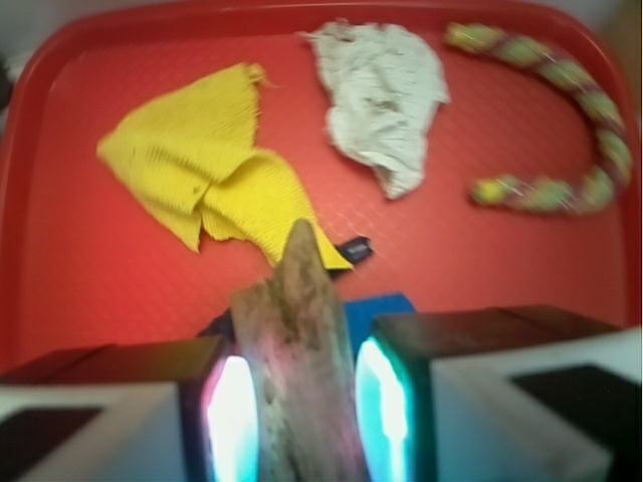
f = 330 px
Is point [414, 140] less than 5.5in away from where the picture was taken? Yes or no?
No.

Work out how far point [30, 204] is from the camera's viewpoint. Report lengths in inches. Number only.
8.2

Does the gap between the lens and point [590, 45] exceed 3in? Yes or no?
Yes.

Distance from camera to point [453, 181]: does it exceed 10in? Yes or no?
No.

